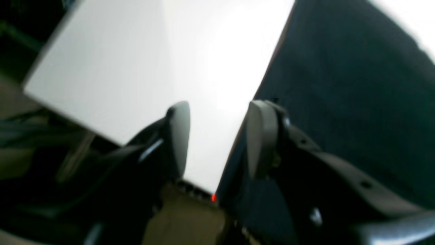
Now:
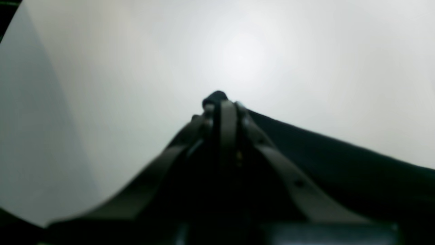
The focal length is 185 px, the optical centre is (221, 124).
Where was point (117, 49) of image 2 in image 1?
[209, 11]
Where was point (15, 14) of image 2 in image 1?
out of view
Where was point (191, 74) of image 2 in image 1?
[267, 45]
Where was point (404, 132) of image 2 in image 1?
out of view
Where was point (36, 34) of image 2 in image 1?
out of view
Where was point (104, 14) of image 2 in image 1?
out of view
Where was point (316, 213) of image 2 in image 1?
on the gripper
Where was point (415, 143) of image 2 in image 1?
out of view
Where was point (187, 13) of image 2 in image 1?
out of view
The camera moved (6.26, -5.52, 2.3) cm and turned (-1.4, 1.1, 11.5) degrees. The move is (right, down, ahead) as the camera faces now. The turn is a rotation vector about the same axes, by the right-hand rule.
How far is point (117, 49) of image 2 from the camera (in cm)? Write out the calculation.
Match in image 1: (209, 11)
Lens distortion: small
With the camera's turn undone = (209, 11) rotated by (1.4, -1.1, -11.5) degrees = (182, 10)
Parallax in x = 182 - 117 = 65 px
Pixels from centre = 182 - 221 = -39 px
Depth = (focal length * move right - pixels from centre * move ahead) / parallax = (185 * 6.26 - (-39) * 2.3) / 65 = (1158.1 - (-89.7)) / 65 = 1247.8 / 65 = 19.2 cm
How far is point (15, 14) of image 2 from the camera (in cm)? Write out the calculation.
Match in image 1: out of view, so can't triangulate
Depth: about 17.9 cm
